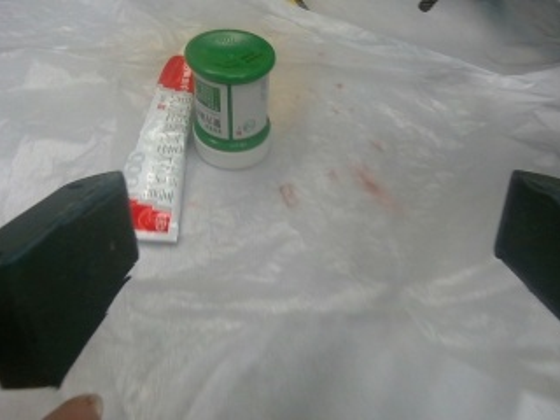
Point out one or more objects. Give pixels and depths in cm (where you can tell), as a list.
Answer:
- crumpled clear plastic bag (415, 263)
- red-and-white tube (161, 149): 18.6 cm
- green cap (230, 53): 16.5 cm

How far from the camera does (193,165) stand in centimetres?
19.5

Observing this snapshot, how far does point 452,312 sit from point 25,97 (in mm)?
236

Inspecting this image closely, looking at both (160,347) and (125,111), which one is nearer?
(160,347)

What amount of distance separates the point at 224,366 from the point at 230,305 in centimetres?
2.3

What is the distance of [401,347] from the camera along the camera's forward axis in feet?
0.483

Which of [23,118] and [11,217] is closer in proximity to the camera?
[11,217]

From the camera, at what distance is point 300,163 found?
202mm

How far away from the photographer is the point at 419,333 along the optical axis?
151 millimetres

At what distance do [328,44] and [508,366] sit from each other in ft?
0.740

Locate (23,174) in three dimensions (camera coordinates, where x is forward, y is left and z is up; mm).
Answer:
(179, 118, 16)

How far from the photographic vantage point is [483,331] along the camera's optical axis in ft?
0.501

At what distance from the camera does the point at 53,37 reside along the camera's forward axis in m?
0.232

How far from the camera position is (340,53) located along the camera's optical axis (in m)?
0.267

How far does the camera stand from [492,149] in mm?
223

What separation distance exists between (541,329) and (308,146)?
140mm

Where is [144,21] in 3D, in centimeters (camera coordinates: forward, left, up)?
(26.0, 9.1, 12.7)

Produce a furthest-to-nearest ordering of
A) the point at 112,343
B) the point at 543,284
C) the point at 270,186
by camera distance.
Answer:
1. the point at 270,186
2. the point at 112,343
3. the point at 543,284
